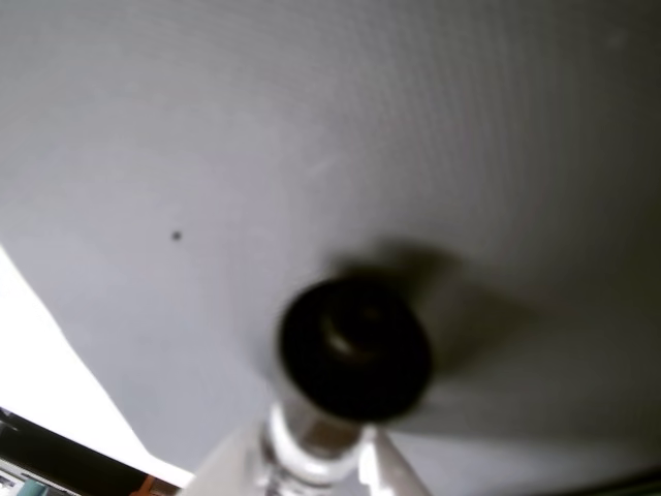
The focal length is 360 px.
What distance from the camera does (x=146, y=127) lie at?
4.3 cm

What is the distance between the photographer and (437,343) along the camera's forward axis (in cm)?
5.6

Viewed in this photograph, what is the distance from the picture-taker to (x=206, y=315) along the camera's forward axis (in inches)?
2.87

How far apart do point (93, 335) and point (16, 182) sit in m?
0.055

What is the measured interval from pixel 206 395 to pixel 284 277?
0.236 ft

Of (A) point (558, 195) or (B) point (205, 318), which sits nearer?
(A) point (558, 195)

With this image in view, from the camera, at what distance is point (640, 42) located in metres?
0.025

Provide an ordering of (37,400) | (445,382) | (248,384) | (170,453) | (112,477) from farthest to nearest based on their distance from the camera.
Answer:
(112,477)
(37,400)
(170,453)
(248,384)
(445,382)

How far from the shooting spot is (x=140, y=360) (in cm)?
10.4

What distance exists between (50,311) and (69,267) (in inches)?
1.31

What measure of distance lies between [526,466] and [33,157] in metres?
0.109

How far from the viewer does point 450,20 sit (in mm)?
27

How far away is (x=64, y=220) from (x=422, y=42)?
2.56 inches

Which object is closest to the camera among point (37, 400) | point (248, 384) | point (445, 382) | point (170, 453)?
point (445, 382)

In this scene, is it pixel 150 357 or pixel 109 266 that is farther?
pixel 150 357

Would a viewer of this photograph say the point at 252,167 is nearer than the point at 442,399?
Yes

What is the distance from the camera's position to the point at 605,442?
0.062 m

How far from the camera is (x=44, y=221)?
6.6 cm

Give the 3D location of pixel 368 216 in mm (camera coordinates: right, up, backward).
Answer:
(5, 4, -43)

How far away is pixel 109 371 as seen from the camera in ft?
0.394

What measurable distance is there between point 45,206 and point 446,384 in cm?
7.6

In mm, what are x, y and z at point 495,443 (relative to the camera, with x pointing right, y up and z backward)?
(34, -39, -74)

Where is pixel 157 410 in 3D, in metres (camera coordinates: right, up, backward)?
(-0.066, -0.061, -0.139)
